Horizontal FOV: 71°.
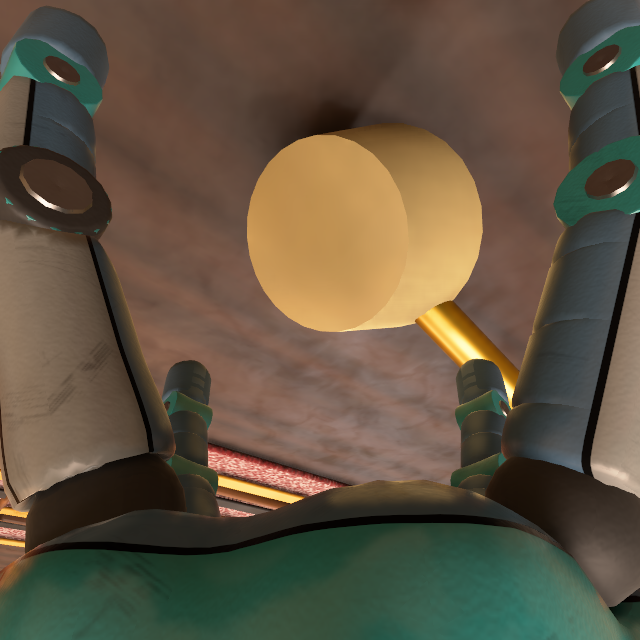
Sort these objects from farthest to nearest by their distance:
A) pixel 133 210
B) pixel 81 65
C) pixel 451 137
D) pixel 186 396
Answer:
pixel 133 210 > pixel 451 137 > pixel 186 396 > pixel 81 65

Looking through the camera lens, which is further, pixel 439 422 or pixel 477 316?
pixel 439 422

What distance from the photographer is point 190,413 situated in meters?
0.138

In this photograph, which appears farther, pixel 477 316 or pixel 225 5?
pixel 477 316

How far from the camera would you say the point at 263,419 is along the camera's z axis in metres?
0.404

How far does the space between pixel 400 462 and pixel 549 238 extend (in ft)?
1.020

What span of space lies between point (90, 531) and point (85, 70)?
7.7cm

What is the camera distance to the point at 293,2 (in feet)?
0.534

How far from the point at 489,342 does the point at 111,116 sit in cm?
19.1

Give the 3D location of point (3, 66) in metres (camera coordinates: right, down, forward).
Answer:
(-0.054, -0.044, 0.077)

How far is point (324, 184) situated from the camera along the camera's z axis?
150 mm

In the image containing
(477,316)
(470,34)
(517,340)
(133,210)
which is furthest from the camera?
(517,340)

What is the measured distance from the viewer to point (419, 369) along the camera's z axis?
1.137ft

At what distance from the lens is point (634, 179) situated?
0.055 meters

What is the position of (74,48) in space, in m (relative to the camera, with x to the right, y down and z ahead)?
(-0.043, -0.047, 0.078)

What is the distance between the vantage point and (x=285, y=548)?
33mm

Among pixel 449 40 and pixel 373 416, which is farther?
pixel 373 416

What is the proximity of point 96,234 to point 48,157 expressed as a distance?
0.012 metres

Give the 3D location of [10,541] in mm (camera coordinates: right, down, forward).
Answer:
(-441, 316, 634)

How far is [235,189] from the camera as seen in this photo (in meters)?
0.222

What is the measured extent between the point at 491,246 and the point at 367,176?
0.137 meters

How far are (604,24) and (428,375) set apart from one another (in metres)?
0.296

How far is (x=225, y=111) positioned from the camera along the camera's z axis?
192 millimetres
